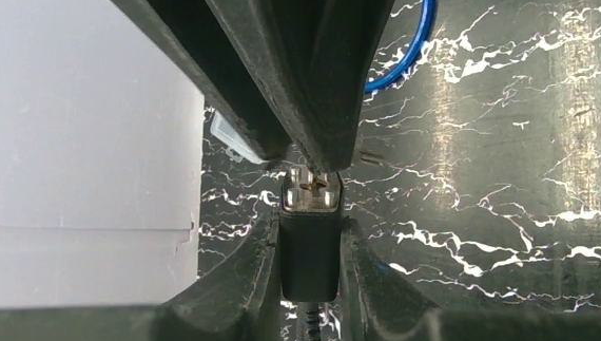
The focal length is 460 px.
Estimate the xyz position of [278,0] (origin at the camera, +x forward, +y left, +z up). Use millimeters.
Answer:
(91, 4, 34)

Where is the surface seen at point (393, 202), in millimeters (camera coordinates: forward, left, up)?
(553, -114, -39)

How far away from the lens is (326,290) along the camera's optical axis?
133mm

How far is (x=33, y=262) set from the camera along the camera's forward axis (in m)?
0.667

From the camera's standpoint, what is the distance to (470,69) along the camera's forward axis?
1.630 ft

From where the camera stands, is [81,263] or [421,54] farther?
[81,263]

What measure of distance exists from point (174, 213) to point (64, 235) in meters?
0.188

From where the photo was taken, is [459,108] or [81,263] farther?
[81,263]

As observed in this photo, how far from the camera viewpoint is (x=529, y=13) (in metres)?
0.457

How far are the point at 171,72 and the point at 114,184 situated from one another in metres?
0.229

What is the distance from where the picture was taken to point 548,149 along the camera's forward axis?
17.08 inches

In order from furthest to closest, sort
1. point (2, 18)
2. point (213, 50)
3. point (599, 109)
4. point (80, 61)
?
point (80, 61) → point (2, 18) → point (599, 109) → point (213, 50)

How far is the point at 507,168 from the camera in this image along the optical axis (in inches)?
18.14

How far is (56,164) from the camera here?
69.6cm

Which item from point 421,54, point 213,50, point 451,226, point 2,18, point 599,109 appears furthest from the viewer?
point 2,18

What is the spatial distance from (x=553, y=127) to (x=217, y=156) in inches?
21.55

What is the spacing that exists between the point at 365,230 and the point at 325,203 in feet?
1.522

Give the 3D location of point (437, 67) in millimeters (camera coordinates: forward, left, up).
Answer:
(527, -160, 121)

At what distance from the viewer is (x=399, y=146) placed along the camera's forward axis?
55.4 centimetres

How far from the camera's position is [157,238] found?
0.808 meters

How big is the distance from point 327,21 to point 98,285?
739 millimetres
